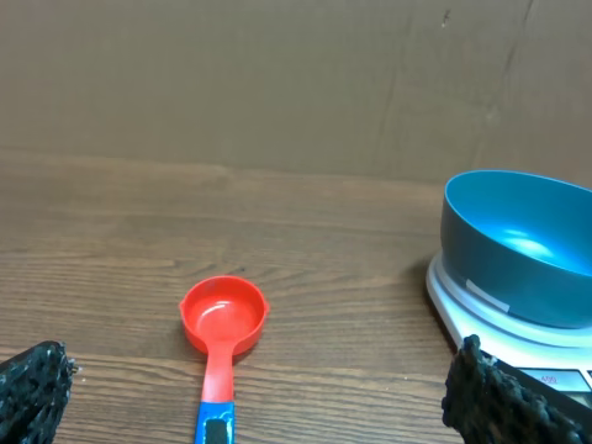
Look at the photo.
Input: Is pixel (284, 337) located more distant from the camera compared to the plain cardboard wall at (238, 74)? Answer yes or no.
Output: no
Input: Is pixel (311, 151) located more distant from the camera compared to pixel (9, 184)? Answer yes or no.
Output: yes
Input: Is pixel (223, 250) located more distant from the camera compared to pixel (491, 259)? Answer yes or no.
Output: yes
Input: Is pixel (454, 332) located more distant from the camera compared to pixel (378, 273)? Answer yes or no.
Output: no
